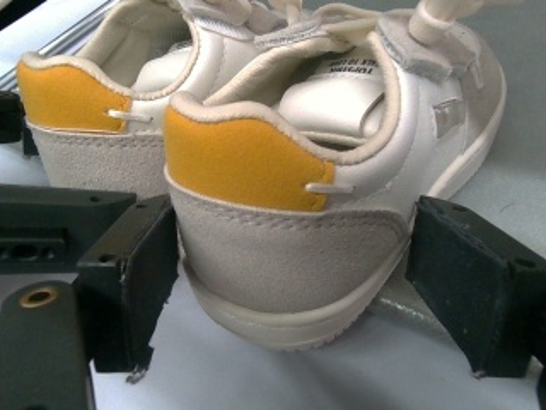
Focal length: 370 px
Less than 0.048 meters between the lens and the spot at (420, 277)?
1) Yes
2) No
2) No
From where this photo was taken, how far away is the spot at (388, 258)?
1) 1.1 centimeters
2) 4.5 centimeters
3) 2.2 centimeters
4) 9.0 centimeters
4) 9.0 centimeters
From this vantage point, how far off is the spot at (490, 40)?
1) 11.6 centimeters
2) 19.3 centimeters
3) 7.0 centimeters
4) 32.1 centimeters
2) 19.3 centimeters
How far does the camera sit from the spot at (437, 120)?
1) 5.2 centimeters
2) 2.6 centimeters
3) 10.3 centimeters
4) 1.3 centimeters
3) 10.3 centimeters
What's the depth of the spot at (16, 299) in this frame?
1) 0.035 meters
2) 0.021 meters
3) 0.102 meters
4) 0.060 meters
4) 0.060 meters
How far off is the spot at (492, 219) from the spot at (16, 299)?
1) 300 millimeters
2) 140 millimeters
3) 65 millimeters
2) 140 millimeters
